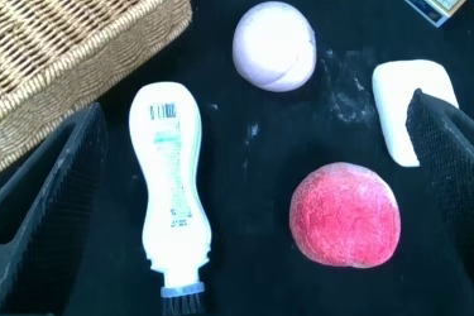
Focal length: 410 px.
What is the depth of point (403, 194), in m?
0.314
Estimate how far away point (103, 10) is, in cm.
32.5
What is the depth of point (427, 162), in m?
0.113
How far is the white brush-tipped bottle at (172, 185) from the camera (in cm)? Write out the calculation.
Real size ≈ 14.7 cm
Opposite edges: (160, 82), (187, 313)
Apparent size = √((187 − 160)² + (313 − 82)²) = 233 px
Distance from the camera = focal length × real size ÷ apparent size = 410 × 14.7 ÷ 233 = 25.9 cm
